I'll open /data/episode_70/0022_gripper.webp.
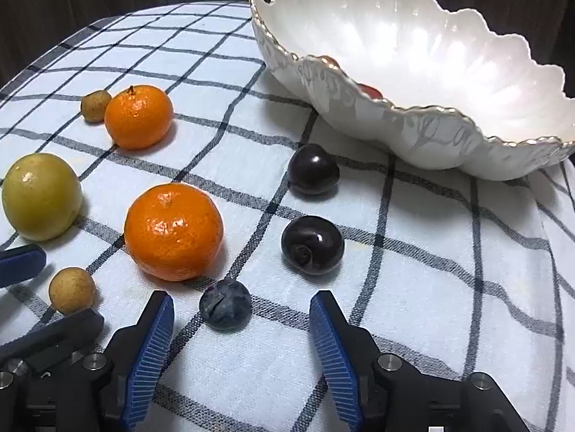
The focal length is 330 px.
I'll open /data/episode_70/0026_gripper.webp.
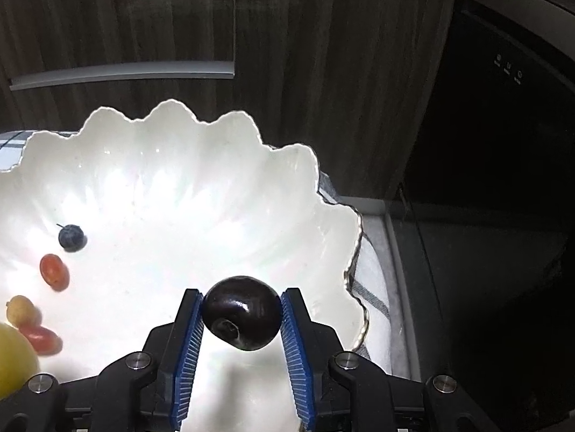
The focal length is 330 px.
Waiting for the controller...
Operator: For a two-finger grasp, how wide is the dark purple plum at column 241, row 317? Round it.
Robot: Somewhere near 3 centimetres.
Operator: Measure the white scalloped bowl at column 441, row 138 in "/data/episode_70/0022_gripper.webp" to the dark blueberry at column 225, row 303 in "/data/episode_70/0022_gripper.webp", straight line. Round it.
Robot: Roughly 12 centimetres.
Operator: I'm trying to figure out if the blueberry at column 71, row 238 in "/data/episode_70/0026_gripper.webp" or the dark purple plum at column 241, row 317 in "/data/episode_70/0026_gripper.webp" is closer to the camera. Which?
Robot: The nearer one is the dark purple plum.
